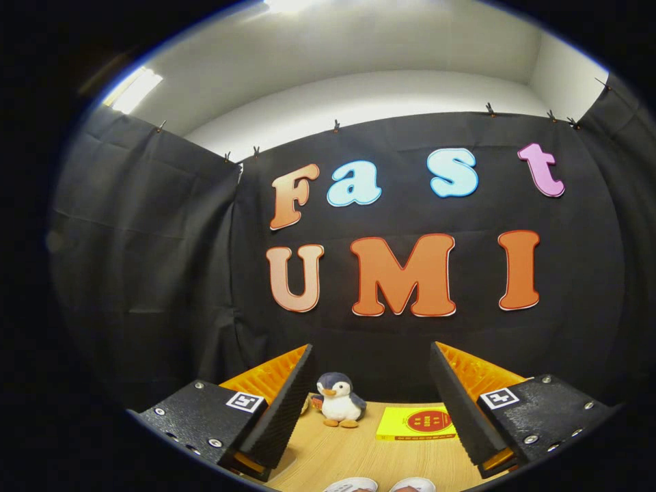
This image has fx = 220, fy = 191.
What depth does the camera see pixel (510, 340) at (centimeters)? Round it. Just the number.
49

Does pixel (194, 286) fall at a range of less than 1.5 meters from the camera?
Yes

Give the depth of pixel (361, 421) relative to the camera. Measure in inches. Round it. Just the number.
18

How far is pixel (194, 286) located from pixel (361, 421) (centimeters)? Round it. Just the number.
98

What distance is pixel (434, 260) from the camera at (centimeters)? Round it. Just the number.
67

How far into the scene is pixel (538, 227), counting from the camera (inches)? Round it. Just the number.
20

